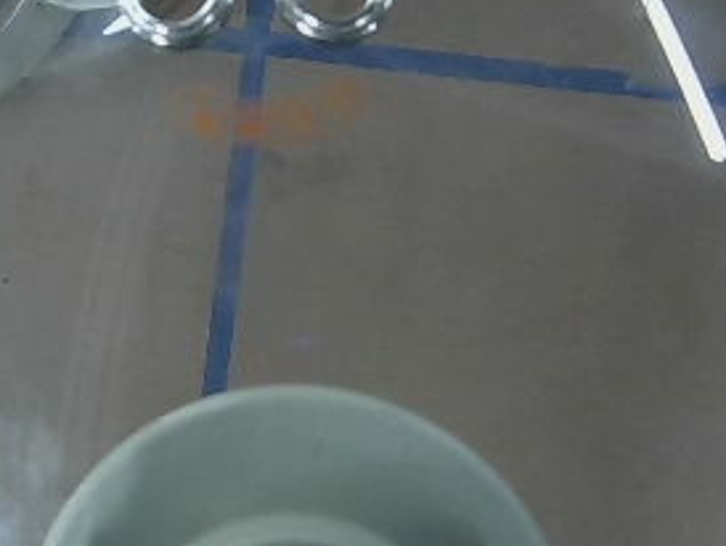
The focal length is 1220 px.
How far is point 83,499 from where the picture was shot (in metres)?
0.163

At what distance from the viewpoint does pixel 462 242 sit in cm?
44.9

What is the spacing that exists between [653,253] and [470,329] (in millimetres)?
72

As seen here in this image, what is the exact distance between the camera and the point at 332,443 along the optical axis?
0.167 metres

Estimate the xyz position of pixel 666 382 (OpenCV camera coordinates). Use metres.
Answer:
(0.116, 0.042, 0.501)

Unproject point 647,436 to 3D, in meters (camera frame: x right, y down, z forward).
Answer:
(0.112, 0.064, 0.516)

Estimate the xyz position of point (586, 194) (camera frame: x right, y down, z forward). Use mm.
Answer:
(78, -28, 445)

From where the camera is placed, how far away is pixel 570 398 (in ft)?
1.697

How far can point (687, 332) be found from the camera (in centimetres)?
48.8

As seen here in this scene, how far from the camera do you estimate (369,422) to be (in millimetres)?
170

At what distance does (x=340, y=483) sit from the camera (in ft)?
0.537

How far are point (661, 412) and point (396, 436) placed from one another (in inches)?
14.09

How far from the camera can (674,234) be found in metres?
0.463

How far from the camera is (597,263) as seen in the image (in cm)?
47.0
